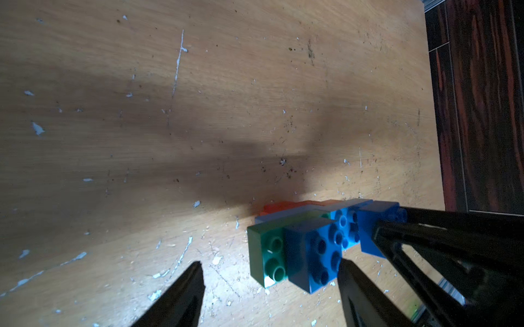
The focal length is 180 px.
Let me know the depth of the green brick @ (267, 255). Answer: 4 in
